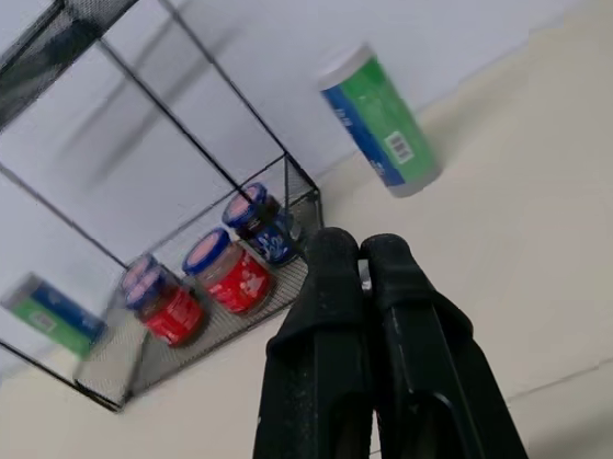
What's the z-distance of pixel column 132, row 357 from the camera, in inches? around 21.8 inches
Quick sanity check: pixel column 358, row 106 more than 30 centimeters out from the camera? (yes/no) yes
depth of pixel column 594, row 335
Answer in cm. around 23.2 centimeters
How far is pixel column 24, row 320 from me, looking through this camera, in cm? around 58.3 centimeters
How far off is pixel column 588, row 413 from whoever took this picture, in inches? around 8.2 inches
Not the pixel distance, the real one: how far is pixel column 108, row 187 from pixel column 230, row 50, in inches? around 10.4 inches
